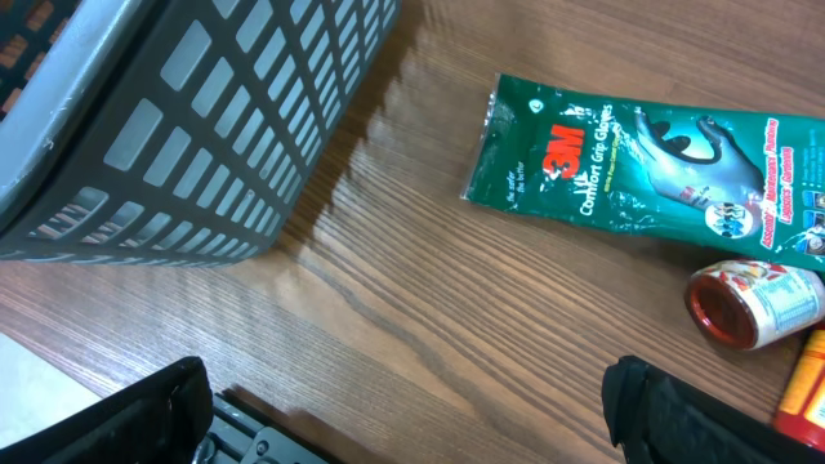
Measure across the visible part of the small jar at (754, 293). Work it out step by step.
Actual size ≈ 6.4 cm
Endpoints: (754, 261), (754, 348)
Apparent size = 348 - 261 = 87 px
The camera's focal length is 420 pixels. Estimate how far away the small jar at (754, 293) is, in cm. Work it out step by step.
Distance = focal length · actual size / apparent size = 420 · 6.4 / 87 = 30.9 cm
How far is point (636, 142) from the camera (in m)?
0.363
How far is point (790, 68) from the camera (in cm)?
41.0
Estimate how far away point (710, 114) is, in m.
0.359
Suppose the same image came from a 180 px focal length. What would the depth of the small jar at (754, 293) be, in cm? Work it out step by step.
Distance = focal length · actual size / apparent size = 180 · 6.4 / 87 = 13.2 cm
